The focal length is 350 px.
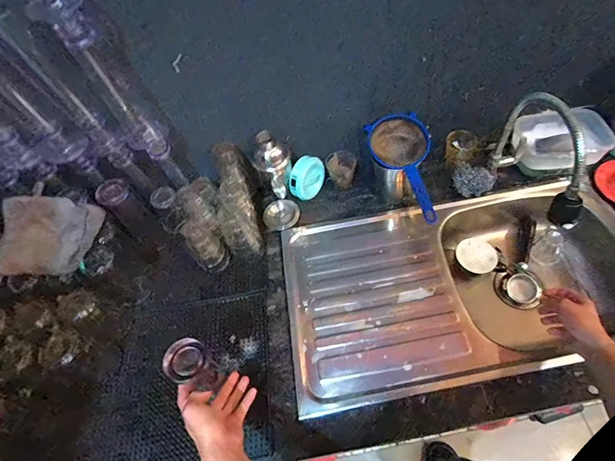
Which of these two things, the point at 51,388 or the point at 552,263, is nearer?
the point at 51,388

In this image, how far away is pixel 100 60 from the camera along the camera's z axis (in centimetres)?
59.0

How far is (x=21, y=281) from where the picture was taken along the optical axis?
28.14 inches

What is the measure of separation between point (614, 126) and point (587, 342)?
1.975 ft

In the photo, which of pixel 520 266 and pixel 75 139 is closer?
pixel 75 139

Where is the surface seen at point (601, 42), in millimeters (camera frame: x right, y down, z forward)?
(734, -469, 797)

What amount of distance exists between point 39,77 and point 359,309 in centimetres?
68.4

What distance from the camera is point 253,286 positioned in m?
0.765

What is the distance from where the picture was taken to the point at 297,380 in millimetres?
642

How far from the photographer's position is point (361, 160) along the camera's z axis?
0.848 meters

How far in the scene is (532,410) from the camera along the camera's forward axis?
560mm

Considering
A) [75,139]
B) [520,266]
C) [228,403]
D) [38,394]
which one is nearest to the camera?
[228,403]

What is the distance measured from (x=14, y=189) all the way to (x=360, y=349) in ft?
2.582

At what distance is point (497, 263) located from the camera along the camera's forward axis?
77.8 centimetres

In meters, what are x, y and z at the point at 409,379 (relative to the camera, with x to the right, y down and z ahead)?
(0.187, 0.270, 0.611)

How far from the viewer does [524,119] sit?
84.7 centimetres

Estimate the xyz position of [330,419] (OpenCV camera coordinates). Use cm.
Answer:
(4.2, 32.7, 59.7)

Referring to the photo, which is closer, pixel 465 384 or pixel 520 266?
pixel 465 384

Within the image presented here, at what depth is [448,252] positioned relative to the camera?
0.854m

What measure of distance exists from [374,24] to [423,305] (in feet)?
1.796

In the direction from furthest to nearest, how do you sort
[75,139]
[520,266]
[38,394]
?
[520,266], [75,139], [38,394]

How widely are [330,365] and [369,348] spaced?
80 mm

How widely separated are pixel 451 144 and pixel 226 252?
61.5 cm
